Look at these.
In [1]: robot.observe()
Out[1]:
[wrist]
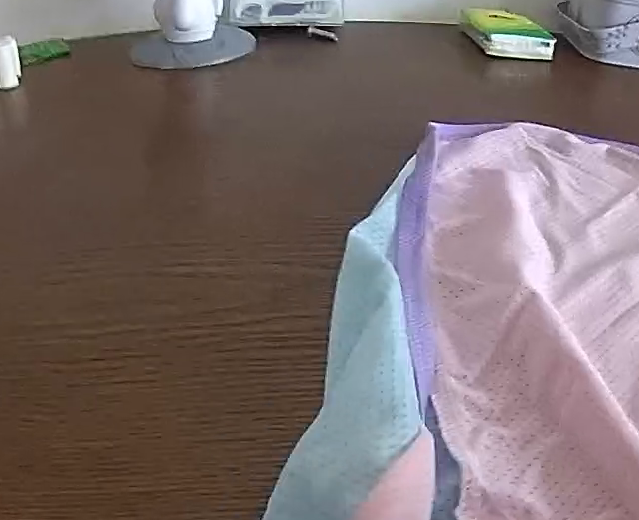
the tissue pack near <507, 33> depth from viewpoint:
49.1 cm.
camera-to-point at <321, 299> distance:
27.0 cm.
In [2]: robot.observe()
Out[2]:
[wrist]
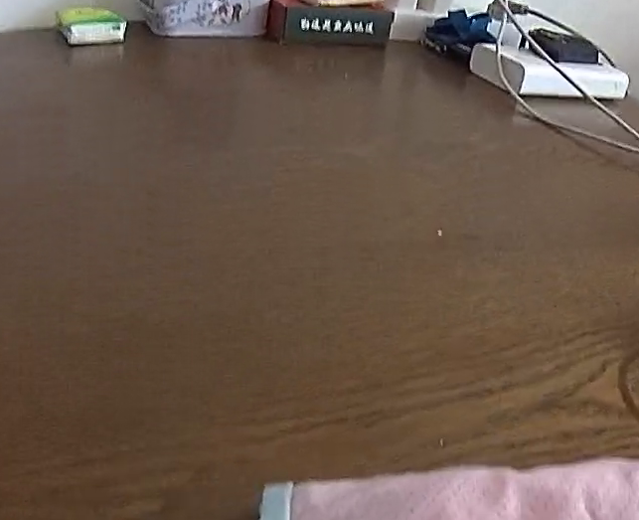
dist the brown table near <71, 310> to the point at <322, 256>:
11.6 cm.
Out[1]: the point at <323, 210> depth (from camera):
32.2 cm.
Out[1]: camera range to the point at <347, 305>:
25.9 cm.
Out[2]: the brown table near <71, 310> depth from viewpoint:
28.2 cm.
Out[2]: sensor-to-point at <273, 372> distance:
26.5 cm.
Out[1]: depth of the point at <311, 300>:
27.0 cm.
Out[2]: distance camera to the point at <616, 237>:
41.1 cm.
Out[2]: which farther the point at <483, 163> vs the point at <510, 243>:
The point at <483, 163>.
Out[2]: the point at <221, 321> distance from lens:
28.6 cm.
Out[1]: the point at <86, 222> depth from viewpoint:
32.0 cm.
